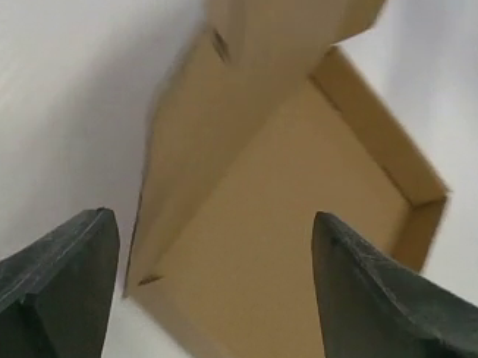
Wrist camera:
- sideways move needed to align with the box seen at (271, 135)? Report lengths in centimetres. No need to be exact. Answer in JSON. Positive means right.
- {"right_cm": 3}
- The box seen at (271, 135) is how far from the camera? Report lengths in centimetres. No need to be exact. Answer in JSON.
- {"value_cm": 35}
